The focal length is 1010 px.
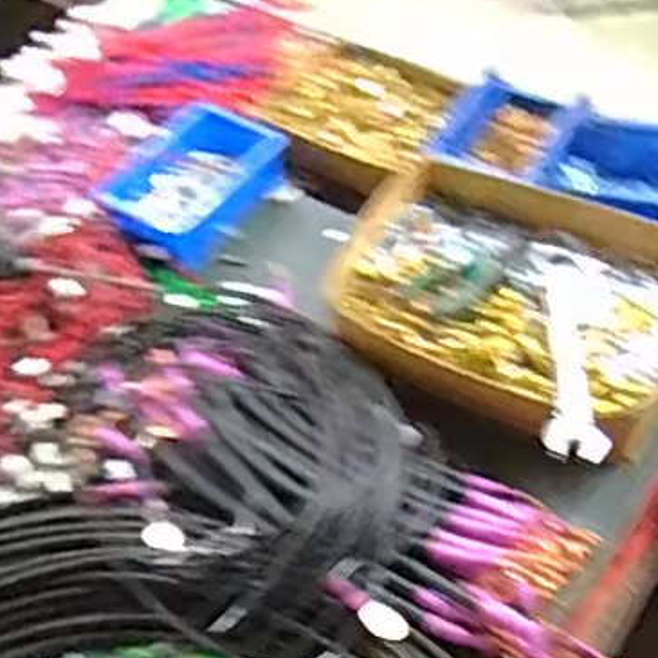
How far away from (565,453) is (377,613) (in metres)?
0.162

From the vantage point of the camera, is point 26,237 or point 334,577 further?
point 26,237

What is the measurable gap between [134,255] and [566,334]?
0.381 meters

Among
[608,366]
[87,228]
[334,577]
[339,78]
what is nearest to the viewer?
[334,577]

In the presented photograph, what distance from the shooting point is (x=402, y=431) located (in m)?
0.716

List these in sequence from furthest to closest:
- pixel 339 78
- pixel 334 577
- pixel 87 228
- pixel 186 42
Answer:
pixel 186 42 > pixel 339 78 > pixel 87 228 > pixel 334 577

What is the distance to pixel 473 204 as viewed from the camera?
0.866 metres

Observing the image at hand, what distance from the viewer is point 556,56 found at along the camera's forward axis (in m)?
1.125

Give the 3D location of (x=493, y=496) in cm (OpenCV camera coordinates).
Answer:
(11.3, 11.5, 68.2)

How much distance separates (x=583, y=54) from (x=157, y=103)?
45.7cm

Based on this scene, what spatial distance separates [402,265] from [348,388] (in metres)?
0.123

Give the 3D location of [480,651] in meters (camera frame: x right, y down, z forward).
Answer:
(0.096, 0.205, 0.619)

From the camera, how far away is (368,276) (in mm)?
818

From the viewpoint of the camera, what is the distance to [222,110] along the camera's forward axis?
97.3 centimetres

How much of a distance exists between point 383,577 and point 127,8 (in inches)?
30.86

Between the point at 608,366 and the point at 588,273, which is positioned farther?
the point at 588,273

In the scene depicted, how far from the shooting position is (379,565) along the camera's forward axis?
2.082 feet

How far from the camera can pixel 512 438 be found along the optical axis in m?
0.776

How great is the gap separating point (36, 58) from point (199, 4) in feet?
0.630

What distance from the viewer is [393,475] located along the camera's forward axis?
685mm

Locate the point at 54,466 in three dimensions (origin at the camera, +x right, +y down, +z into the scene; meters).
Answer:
(-0.206, 0.104, 0.761)

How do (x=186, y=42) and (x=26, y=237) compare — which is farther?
(x=186, y=42)

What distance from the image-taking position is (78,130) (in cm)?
100.7
